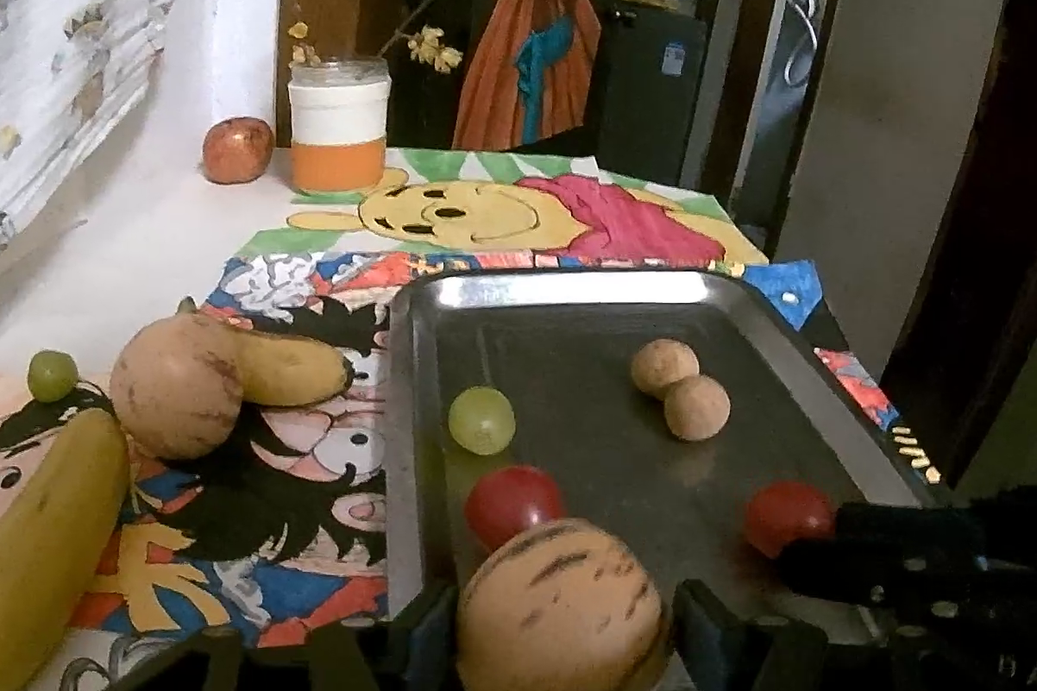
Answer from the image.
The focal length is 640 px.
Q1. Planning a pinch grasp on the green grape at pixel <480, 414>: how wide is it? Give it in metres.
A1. 0.025 m.

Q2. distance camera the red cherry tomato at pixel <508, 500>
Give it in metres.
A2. 0.193 m.

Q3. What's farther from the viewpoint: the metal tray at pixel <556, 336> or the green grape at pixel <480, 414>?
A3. The metal tray.

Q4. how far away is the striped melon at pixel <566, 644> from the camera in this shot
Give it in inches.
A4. 4.7 in.

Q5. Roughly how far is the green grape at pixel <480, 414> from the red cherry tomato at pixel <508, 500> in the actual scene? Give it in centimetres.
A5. 5.2 cm.

